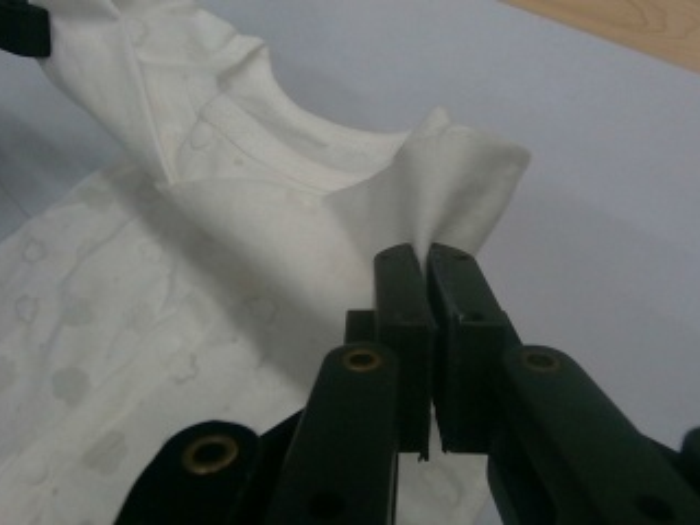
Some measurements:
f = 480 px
depth from camera for the point at x=497, y=230
Reply in plain English. -> Around 0.219 meters.
Which one is deeper in the image, the point at x=687, y=372 or the point at x=99, y=342? Reply in plain English. -> The point at x=99, y=342 is more distant.
Distance from camera to the point at x=51, y=281: does it exceed 0.5 meters? -> no
I'd like the distance from the camera to the point at x=204, y=274. Reply in plain English. -> Close to 0.231 meters.
